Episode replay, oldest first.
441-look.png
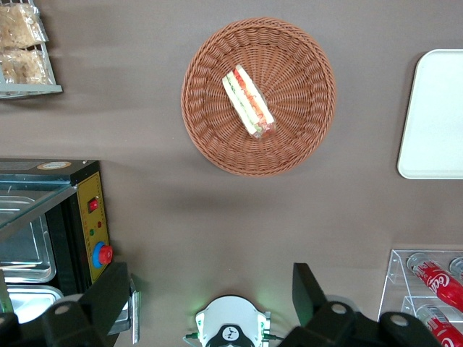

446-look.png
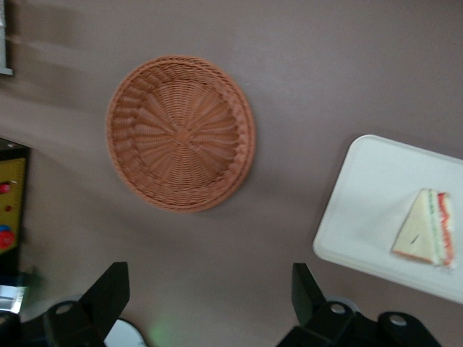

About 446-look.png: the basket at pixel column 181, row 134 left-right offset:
left by 8.9 cm
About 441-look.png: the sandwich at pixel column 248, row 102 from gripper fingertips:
37.9 cm
